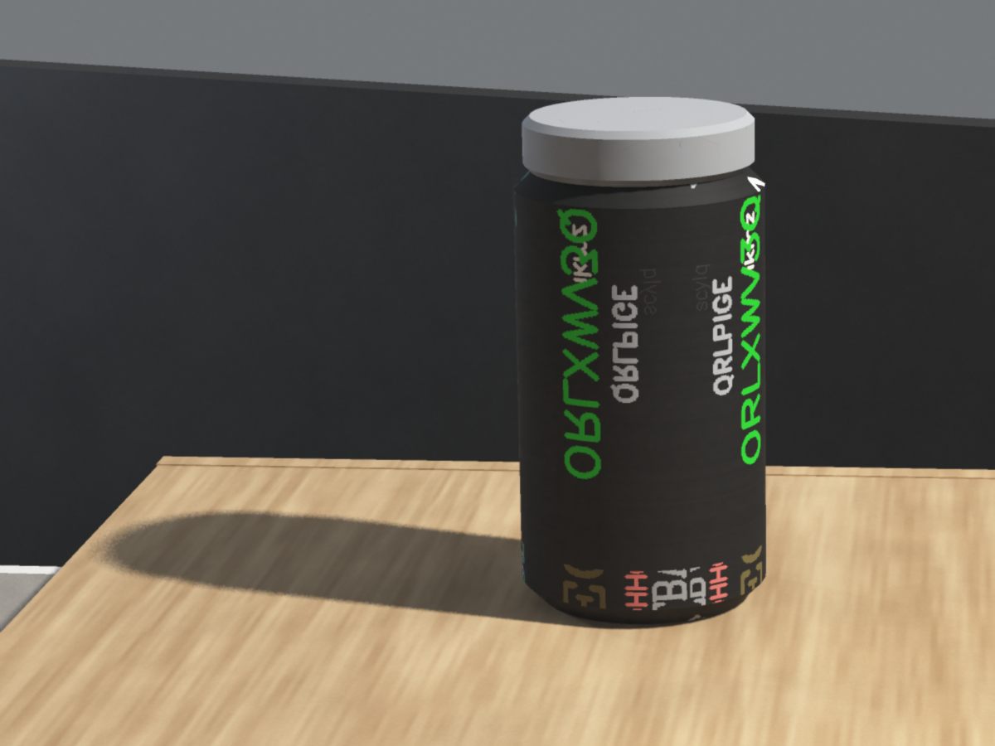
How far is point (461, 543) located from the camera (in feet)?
3.11

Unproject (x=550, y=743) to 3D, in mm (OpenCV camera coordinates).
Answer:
(13, 91, 779)

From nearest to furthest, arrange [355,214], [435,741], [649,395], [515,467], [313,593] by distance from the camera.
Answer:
[435,741] → [649,395] → [313,593] → [515,467] → [355,214]

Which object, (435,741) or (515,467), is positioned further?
(515,467)

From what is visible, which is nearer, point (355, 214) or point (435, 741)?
point (435, 741)

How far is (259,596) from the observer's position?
35.45 inches

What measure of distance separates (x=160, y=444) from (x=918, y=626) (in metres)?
0.74

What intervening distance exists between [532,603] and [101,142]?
693 millimetres

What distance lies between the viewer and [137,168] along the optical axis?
1519mm

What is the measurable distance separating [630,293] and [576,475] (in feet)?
0.18

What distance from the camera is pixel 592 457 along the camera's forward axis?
85.3 centimetres

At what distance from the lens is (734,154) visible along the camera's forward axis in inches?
33.28

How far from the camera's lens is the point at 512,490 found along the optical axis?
1002 millimetres

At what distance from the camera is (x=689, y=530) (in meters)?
0.86

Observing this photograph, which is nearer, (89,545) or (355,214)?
(89,545)

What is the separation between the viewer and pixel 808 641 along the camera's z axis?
2.787 ft

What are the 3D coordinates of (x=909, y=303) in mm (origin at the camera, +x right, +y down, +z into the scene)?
(174, -29, 1335)

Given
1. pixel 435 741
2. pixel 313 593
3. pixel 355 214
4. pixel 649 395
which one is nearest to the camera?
pixel 435 741

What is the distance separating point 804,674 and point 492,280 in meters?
0.63

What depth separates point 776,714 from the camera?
795mm

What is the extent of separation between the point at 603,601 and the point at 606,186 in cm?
11.5

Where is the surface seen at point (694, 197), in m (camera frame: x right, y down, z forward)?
(0.052, -0.047, 0.838)
